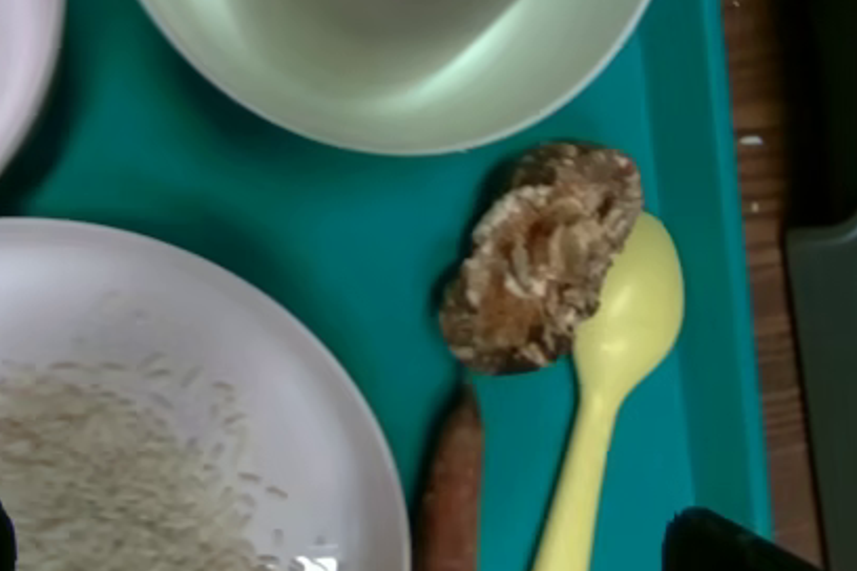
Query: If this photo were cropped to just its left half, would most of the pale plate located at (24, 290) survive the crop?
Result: Yes.
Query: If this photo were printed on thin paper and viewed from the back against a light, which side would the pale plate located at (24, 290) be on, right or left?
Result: Right.
